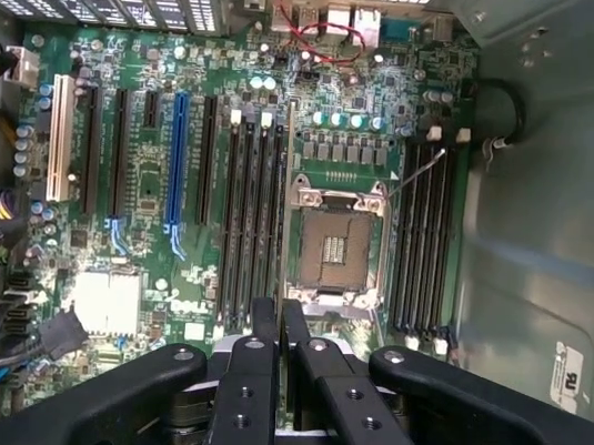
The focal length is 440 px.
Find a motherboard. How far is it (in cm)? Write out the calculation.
Location: (202, 175)
Edges: (30, 213), (458, 208)
Span in the image = √((458 − 30)² + (213 − 208)²) = 428 px
Real span ≈ 30.2 cm
Depth = focal length × real span ÷ span in the image = 440 × 30.2 ÷ 428 = 31.0 cm
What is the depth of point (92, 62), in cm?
30.3
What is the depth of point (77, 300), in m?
0.304
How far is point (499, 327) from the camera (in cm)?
26.6
